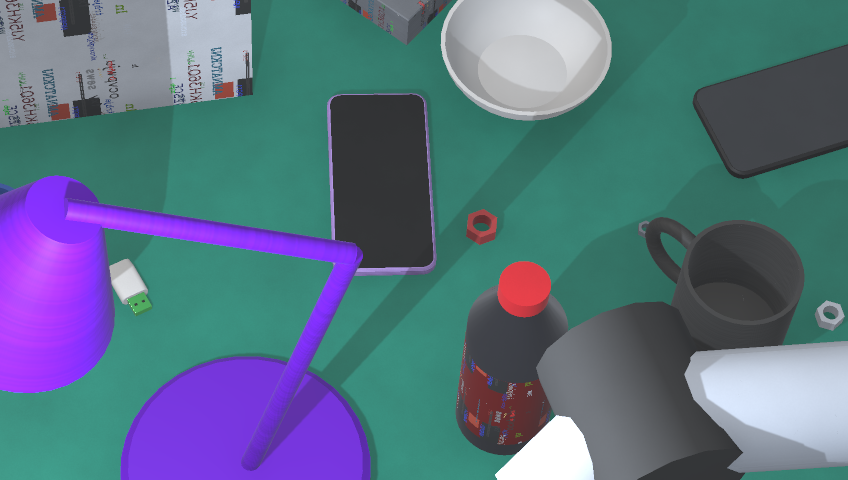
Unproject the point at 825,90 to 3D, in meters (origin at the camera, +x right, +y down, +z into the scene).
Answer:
(0.278, -0.104, 1.627)

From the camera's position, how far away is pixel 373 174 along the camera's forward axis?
1.57 m

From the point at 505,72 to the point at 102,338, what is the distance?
48.0cm

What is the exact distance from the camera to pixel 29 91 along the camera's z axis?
155.6 cm

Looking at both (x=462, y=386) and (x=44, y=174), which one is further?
(x=44, y=174)

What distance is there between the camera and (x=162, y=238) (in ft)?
5.08

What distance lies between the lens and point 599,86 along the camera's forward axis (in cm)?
162.9

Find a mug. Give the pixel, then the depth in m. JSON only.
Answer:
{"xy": [731, 282], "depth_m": 1.546}

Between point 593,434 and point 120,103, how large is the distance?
1.949 ft

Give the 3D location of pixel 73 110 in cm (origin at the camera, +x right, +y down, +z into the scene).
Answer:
(-23.7, -8.7, 158.4)

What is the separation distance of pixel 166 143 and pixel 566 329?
343 mm

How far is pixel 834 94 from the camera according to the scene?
5.333ft

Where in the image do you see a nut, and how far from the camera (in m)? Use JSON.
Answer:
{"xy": [484, 219], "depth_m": 1.562}

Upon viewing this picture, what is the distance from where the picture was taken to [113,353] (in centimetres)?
150.2

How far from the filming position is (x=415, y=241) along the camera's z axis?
5.075 feet

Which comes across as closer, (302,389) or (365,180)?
(302,389)

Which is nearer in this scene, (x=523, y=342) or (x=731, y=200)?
(x=523, y=342)

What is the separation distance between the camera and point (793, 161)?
62.94 inches

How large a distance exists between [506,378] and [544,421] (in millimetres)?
83
